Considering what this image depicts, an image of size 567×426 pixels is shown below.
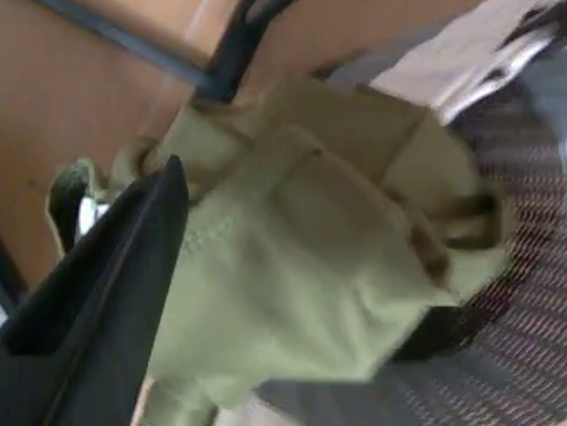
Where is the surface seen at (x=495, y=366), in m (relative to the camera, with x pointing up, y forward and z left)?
(-0.154, 0.532, -0.213)

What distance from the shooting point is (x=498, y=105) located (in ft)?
1.998

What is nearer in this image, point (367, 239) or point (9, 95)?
point (367, 239)

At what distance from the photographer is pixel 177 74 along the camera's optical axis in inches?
24.44

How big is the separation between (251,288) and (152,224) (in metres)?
0.047

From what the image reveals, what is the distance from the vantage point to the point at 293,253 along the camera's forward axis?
176 millimetres

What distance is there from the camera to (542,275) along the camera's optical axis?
0.584 m

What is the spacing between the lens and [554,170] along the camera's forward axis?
0.594 metres

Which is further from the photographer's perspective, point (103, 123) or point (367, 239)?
point (103, 123)

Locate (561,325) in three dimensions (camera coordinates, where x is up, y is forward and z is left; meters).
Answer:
(-0.112, 0.516, -0.274)

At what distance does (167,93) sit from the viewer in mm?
620

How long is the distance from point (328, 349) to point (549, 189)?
0.521m

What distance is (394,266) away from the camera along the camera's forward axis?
170mm

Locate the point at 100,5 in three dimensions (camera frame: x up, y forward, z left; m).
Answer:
(0.212, 0.586, 0.186)

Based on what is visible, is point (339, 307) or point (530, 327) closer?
point (339, 307)

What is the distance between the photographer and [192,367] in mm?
199

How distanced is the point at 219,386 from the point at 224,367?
0.051ft

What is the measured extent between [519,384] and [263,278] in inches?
16.28

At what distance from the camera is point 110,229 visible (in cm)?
13.5

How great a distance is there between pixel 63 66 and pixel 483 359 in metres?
0.526

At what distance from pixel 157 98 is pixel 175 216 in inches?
19.03
